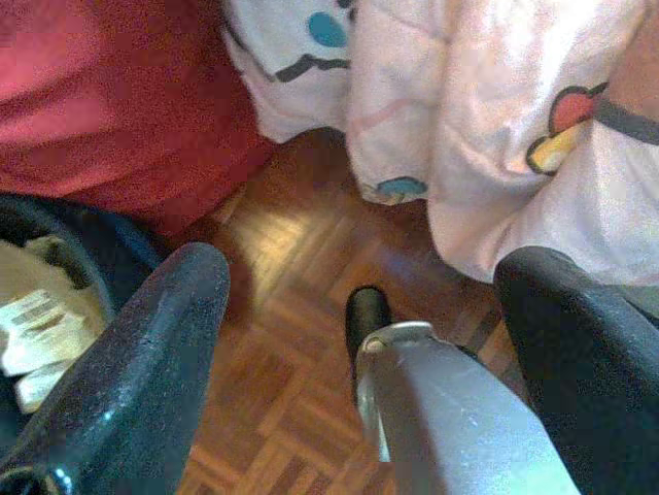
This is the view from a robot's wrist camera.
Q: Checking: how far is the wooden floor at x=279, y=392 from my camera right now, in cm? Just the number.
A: 65
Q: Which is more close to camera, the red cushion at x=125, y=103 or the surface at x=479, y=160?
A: surface at x=479, y=160
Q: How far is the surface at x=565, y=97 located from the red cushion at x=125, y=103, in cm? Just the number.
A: 31
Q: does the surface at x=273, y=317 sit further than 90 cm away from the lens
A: No
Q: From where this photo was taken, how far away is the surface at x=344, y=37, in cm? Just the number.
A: 24
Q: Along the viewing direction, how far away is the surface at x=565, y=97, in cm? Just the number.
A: 19
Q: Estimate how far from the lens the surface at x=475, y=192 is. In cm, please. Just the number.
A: 25
